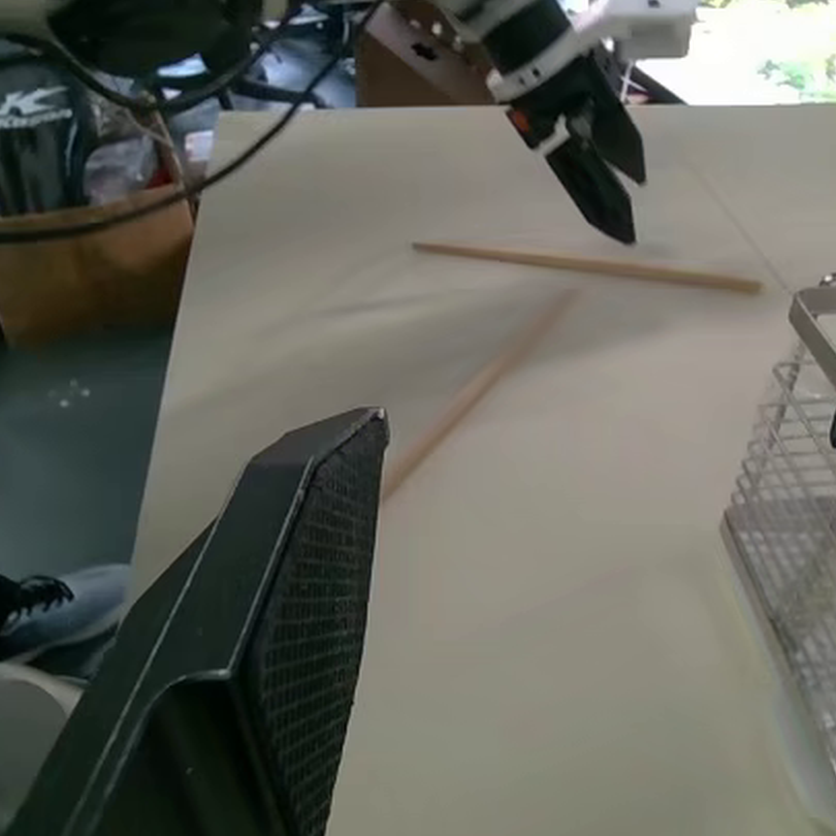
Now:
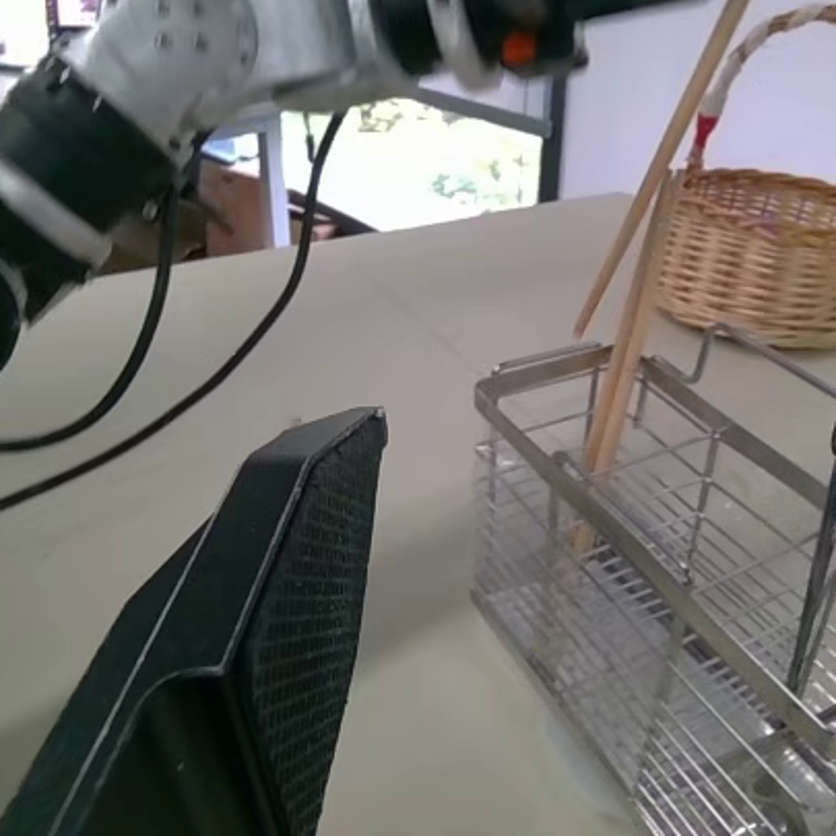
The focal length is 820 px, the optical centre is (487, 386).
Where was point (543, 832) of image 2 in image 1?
[744, 813]
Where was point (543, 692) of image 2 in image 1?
[780, 659]
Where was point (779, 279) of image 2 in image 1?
out of view
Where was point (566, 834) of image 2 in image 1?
[770, 825]
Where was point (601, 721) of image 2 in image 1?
out of view
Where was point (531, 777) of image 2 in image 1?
[744, 746]
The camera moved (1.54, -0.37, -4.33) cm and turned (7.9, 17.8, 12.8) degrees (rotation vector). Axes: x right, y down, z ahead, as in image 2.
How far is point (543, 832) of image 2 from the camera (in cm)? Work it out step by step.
In image 1: (744, 813)
Lens distortion: small
With the camera's turn undone = (744, 813) rotated by (-7.9, -17.8, -12.8) degrees = (593, 891)
Shift in y = 891 - 832 = 59 px
Pixels from centre = 891 - 386 = 505 px
Depth = (focal length * move down - pixels from centre * move ahead) / shift = (820 * (-0.37) - 505 * (-4.33)) / 59 = (-303.4 - (-2186.65)) / 59 = 1883.25 / 59 = 31.9 cm
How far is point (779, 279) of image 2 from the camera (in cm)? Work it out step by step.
In image 1: out of view, so can't triangulate
Estimated depth ~ 64.1 cm
